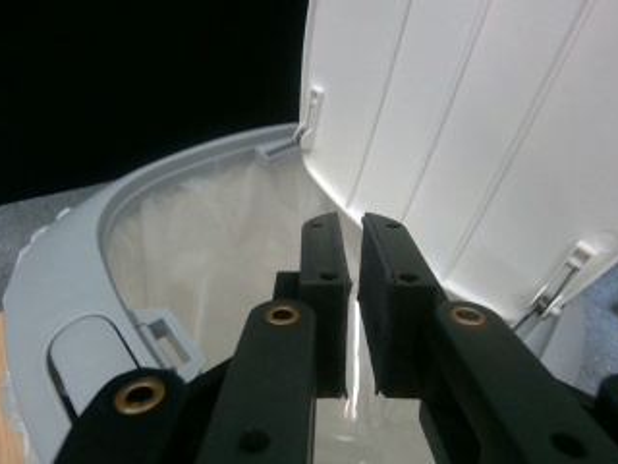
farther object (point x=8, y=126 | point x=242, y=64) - point x=242, y=64
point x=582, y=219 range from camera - 145 millimetres
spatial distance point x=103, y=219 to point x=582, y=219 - 181 millimetres
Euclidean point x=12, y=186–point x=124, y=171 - 289 millimetres
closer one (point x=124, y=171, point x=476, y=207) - point x=476, y=207
